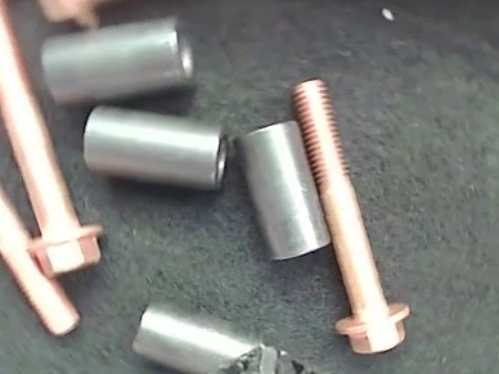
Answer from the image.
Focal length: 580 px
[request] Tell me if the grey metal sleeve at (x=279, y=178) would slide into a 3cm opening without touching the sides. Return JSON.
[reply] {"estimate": true}
